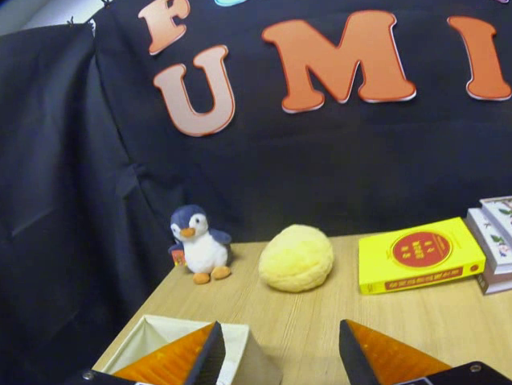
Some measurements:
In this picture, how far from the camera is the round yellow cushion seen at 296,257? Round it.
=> ~0.50 m.
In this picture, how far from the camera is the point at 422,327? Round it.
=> ~0.33 m.
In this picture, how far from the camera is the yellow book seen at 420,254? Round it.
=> ~0.44 m.
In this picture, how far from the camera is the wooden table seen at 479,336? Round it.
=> ~0.25 m.
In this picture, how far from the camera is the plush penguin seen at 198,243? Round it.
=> ~0.65 m.
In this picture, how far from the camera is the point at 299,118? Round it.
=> ~0.69 m.
